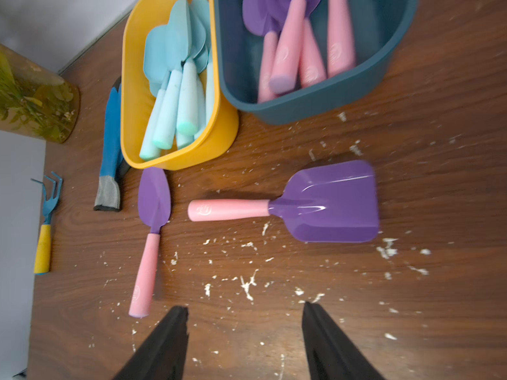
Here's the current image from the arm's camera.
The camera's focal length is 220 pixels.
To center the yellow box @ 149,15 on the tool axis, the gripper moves 14 cm left and 17 cm up.
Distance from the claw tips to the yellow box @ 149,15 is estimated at 41 cm.
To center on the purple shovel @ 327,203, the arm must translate right.
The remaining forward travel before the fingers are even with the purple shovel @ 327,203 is 12 cm.
